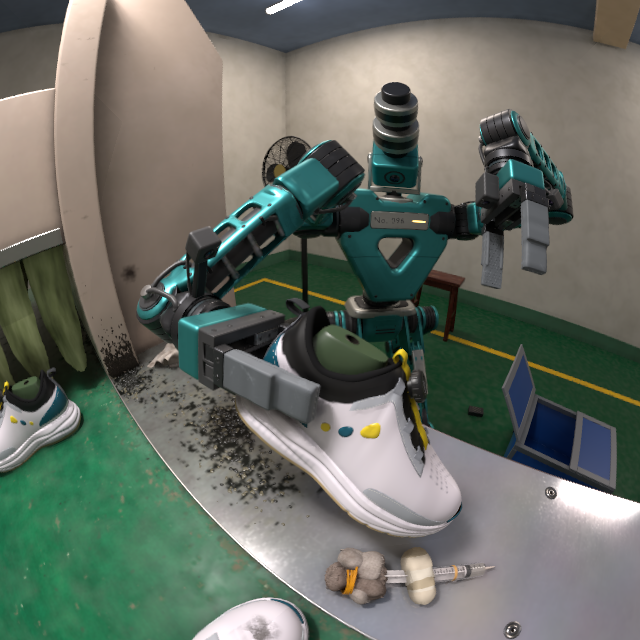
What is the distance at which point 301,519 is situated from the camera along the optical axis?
0.863 ft

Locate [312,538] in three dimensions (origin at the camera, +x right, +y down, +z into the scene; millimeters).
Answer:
(-8, 225, 243)

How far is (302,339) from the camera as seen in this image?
204 mm

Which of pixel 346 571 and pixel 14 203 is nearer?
pixel 346 571

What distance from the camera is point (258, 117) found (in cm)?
273.1

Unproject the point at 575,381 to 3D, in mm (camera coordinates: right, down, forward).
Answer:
(1797, 432, 1473)

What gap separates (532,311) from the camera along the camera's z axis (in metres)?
2.180

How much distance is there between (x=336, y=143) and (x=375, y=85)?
285.9 cm

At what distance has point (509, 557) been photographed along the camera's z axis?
0.190 m

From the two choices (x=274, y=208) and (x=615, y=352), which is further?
(x=615, y=352)

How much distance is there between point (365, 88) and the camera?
90.79 inches

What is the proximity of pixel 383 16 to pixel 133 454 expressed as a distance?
3.439 m

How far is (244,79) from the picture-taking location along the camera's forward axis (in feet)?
7.793

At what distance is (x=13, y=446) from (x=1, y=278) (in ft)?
0.848

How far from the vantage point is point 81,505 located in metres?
0.231

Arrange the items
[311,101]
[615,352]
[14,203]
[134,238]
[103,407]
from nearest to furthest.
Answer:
[14,203] → [103,407] → [134,238] → [615,352] → [311,101]

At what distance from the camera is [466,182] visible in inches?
85.37

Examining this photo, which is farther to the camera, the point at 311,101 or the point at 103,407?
the point at 311,101

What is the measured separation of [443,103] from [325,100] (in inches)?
52.62

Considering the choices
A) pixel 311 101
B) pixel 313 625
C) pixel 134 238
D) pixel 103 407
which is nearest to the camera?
pixel 313 625

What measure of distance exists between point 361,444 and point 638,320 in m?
3.061

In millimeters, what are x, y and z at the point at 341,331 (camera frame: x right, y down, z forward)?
(16, 8, 215)

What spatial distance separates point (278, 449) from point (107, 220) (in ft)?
1.624
